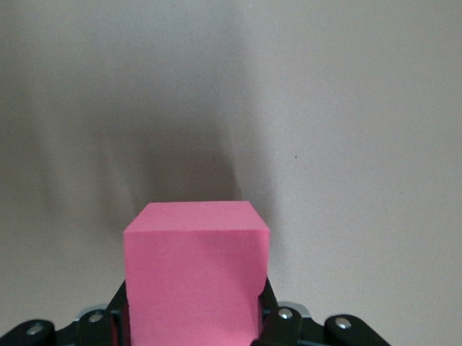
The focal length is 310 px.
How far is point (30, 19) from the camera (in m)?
0.19
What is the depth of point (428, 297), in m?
0.21
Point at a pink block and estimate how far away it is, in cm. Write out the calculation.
Pixel: (196, 255)
Edge pixels: (126, 281), (265, 281)
Size in pixels = 265 − 126 = 139 px
True size ≈ 5.5 cm
Depth = focal length × true size / size in pixels = 310 × 5.5 / 139 = 12.3 cm
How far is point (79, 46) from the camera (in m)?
0.19
